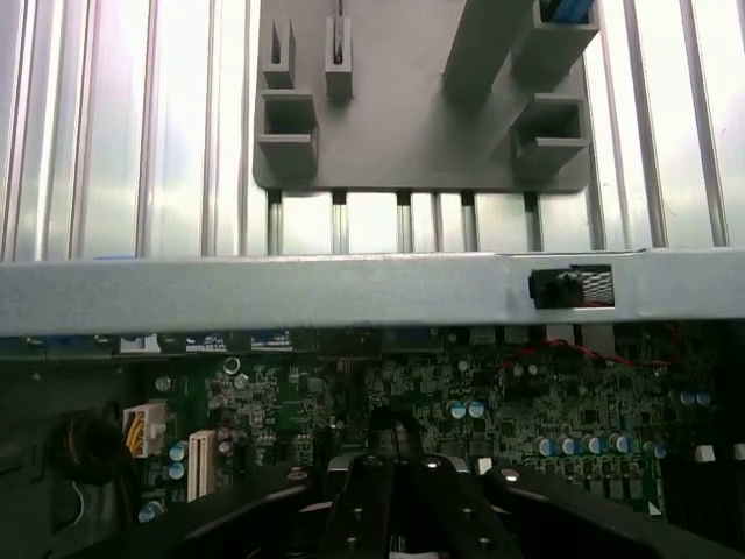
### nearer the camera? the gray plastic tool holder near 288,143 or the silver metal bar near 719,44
Looks like the gray plastic tool holder.

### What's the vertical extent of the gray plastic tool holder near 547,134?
I'd say 46mm.

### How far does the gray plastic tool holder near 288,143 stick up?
It stands 46mm high.

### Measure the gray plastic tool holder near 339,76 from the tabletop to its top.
It's 32mm tall.

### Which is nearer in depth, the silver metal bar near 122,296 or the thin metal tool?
The silver metal bar, I think.

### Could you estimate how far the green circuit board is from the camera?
The green circuit board sits about 246mm away.

